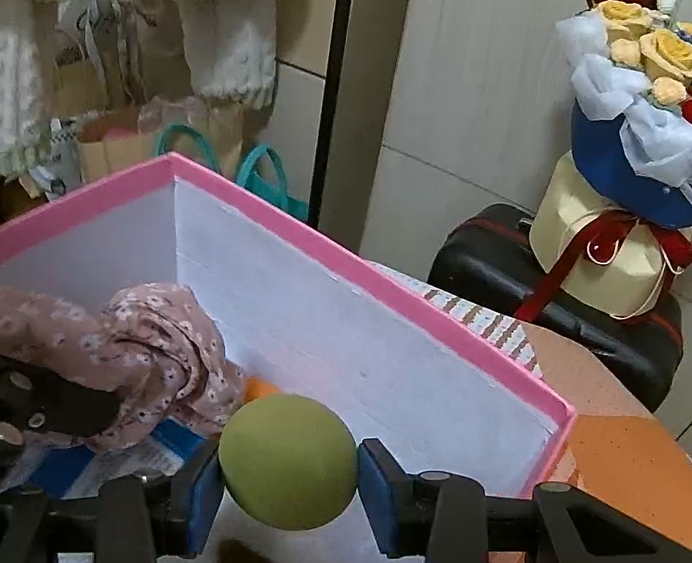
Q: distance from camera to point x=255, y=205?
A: 22.0cm.
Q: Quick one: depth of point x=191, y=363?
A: 17.2cm.
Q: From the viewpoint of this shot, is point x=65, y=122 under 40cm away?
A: No.
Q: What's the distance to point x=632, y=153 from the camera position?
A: 43.4cm.
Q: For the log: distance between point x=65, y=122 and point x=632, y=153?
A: 104.5cm.
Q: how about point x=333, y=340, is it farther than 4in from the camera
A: Yes.
